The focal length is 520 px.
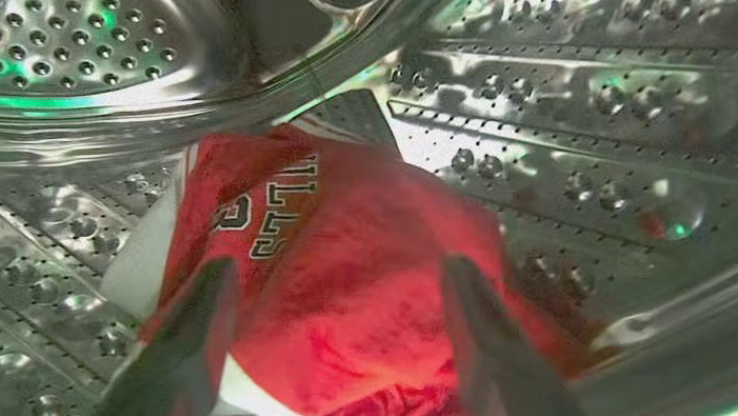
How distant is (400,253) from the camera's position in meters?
0.176

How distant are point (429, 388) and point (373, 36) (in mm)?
275

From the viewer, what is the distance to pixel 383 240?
0.583ft

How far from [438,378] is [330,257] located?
5.3 cm

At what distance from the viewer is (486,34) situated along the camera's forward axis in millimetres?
334

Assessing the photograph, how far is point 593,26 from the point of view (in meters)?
0.291

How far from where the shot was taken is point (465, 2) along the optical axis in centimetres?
35.0

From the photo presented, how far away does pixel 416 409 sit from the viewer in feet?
0.563

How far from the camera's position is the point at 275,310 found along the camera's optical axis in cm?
16.1

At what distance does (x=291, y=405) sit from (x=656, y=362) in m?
0.110

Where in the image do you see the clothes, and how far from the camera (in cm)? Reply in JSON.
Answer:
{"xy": [351, 339], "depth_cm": 16.2}

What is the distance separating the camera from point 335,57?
1.246 ft

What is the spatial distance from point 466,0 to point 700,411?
0.288 metres

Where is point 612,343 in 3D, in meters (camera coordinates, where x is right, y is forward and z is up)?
(0.079, 0.169, -0.045)

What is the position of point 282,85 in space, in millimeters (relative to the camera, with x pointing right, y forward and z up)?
(-63, 379, 88)
